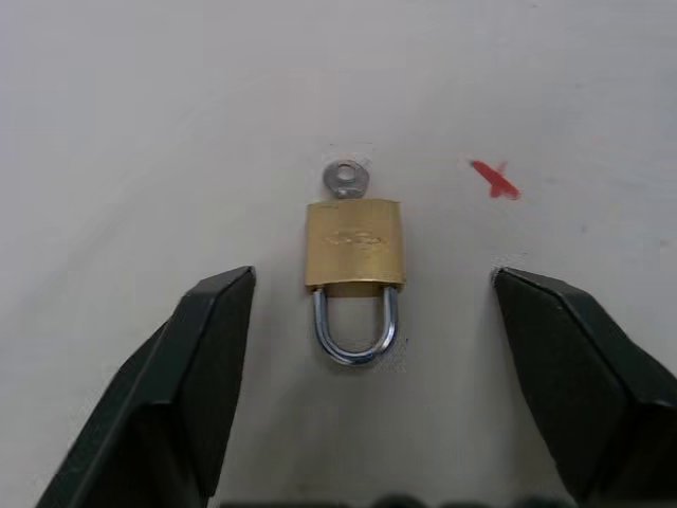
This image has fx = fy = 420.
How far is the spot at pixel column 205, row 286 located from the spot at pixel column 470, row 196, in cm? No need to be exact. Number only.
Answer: 7
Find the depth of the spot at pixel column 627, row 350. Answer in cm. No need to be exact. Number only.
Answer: 6
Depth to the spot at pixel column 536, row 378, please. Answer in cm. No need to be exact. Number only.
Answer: 8
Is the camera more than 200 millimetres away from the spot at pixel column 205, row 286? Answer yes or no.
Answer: no
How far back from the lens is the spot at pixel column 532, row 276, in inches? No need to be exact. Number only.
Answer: 4
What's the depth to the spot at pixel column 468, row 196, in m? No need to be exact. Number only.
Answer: 0.11
